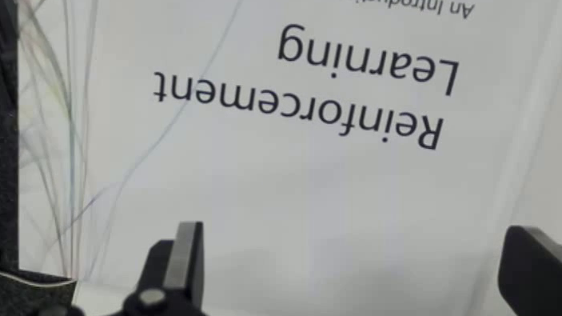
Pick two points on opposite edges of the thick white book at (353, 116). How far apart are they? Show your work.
Physical size ≈ 18.4 cm
Edge pixels: (19, 116), (543, 116)
Apparent size = 543 - 19 = 524 px
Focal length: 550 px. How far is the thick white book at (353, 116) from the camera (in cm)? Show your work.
Depth = focal length · physical size / apparent size = 550 · 18.4 / 524 = 19.3 cm
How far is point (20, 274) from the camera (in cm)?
114.2
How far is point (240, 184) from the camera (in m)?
0.203
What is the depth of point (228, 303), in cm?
22.1
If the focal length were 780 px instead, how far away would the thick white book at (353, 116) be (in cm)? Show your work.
Depth = focal length · physical size / apparent size = 780 · 18.4 / 524 = 27.4 cm
